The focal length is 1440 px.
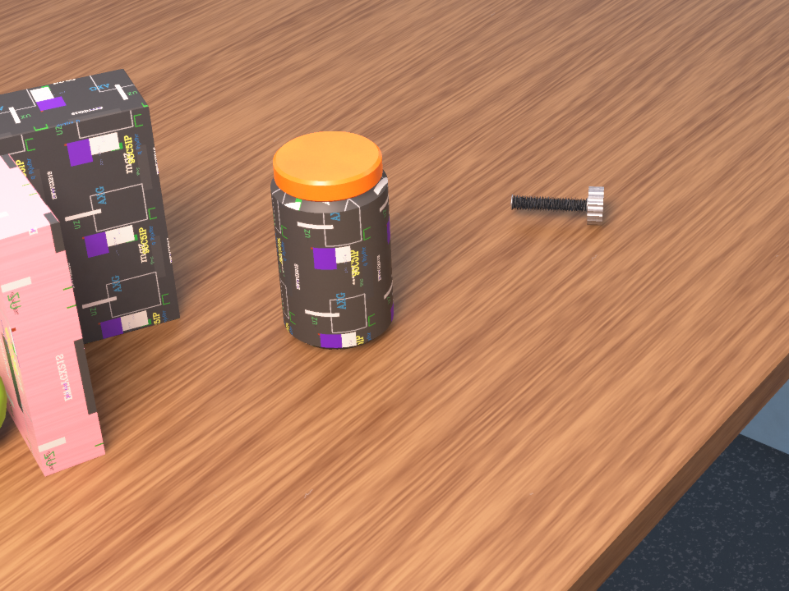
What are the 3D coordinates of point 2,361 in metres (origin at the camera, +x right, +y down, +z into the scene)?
(-0.239, 0.040, 0.876)

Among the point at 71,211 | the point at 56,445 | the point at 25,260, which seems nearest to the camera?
the point at 25,260

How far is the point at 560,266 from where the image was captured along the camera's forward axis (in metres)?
1.038

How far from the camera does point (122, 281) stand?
0.966 metres

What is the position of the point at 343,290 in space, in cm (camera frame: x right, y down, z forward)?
(-3.3, -0.3, 93.1)

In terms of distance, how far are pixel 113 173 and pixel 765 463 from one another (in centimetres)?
157.4

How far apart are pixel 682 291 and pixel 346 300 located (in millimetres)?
243

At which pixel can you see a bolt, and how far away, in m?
(566,204), 1.077 m

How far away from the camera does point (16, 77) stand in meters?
1.331

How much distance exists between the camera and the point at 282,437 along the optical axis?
89.2 centimetres

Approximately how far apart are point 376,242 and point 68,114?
20.9 cm

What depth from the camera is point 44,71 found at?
134.1cm

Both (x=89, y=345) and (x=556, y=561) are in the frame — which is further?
(x=89, y=345)

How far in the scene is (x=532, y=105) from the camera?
124.7 cm

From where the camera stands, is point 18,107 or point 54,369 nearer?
point 54,369

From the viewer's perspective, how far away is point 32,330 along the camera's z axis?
0.814 metres

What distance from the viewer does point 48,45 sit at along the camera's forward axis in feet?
4.552

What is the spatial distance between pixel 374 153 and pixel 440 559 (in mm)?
267
